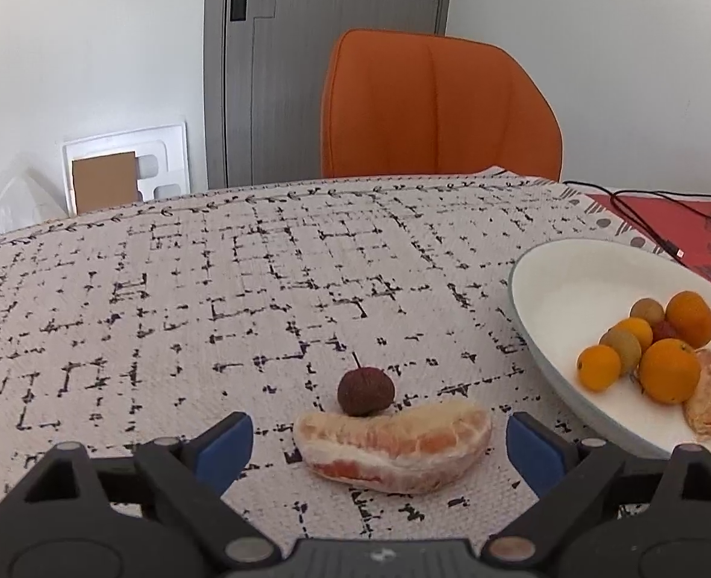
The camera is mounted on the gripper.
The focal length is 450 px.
Seen from the camera, the orange chair at (438, 106) lies at a depth of 74.1 centimetres.
Between the dark red lychee at (366, 390) and the spot at pixel (54, 140), the object deeper in the scene is the spot at pixel (54, 140).
Looking through the camera, the peeled pomelo wedge at (394, 454) is about 16.8 centimetres away.
A straight line from the orange chair at (438, 106) to the dark red lychee at (366, 390) would be 67.3 centimetres long.
The direct distance between the peeled pomelo wedge at (394, 454) and the spot at pixel (602, 402) works out to 12.6 centimetres.
